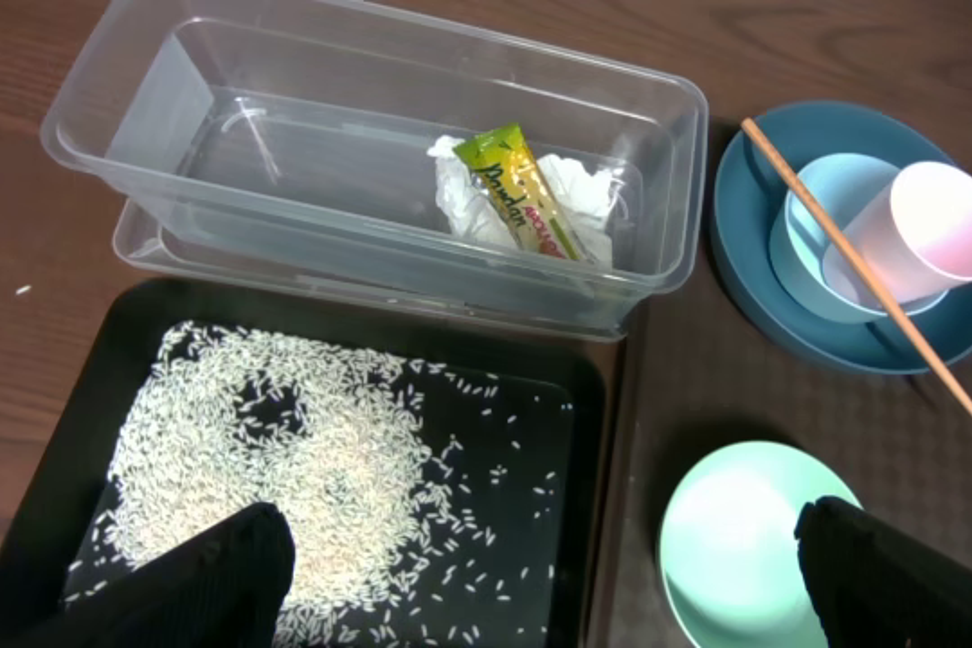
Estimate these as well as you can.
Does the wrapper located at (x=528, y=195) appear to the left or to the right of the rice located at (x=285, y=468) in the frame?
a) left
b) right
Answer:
b)
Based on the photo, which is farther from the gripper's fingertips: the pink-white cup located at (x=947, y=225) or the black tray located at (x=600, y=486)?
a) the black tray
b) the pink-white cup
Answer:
b)
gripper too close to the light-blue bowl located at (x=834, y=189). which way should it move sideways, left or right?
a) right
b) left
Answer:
b)
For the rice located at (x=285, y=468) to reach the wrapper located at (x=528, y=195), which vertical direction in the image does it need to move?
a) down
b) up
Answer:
b)
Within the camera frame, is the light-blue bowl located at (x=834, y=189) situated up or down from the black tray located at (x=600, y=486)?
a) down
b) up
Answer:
b)
